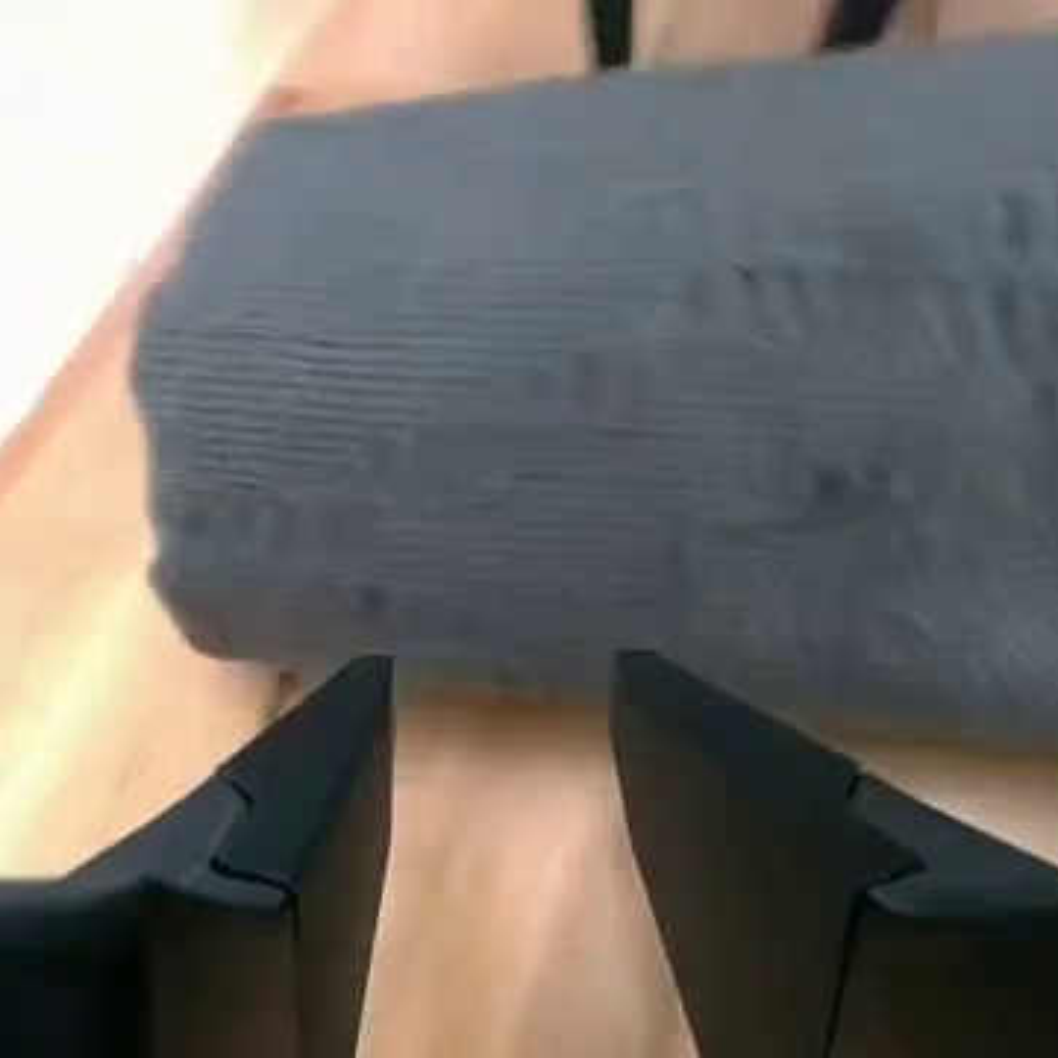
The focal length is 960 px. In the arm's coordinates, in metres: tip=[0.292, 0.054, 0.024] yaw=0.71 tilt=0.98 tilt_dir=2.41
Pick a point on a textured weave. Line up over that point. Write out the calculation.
Textured weave: pixel (809, 371)
Going straight down, the gripper lands at: (543, 804)
Gap right in the image ≈ 0.039 m
Gap up in the image ≈ 0.036 m
Image right, in the arm's axes = (cos(yaw), sin(yaw)) = (cos(0.71), sin(0.71)) = (0.758, 0.652)
Image up, in the arm's axes = (-sin(yaw), cos(yaw)) = (-0.652, 0.758)
Move = gap right × image right + gap up × image up = 0.039 × (0.758, 0.652) + 0.036 × (-0.652, 0.758) = (0.006, 0.053) m
New position = tip + move = (0.292, 0.054) + (0.006, 0.053) = (0.298, 0.107) m
Distance to move = √(0.006² + 0.053²) = 0.053 m
Already lined up (within 0.02 m)? 0.053 ≥ 0.02, so no
